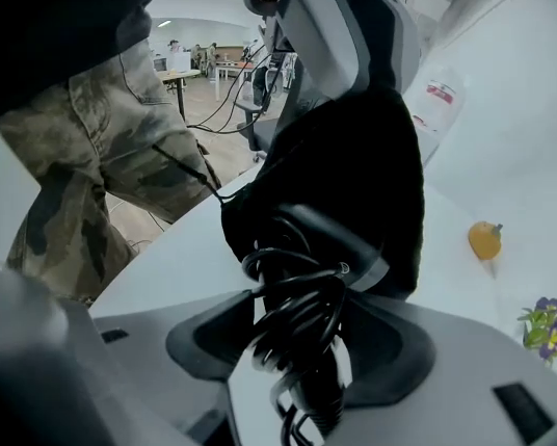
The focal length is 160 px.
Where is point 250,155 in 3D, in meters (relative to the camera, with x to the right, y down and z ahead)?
(-0.313, -0.740, 1.627)

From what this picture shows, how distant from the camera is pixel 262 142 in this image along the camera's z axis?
88.2 centimetres

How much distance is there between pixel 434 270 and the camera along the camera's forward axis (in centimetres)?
17.2

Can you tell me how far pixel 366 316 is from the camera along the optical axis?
0.072 m

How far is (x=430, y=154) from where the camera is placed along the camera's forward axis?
740 millimetres

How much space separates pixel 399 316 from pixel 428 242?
9.99 inches

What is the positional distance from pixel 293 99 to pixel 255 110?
0.769 ft

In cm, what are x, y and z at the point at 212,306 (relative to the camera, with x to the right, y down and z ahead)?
(-3.8, 4.7, 8.1)

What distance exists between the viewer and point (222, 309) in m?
0.080

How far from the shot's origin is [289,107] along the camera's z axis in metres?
0.712

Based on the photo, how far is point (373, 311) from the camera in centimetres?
6.9

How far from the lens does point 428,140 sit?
0.700m
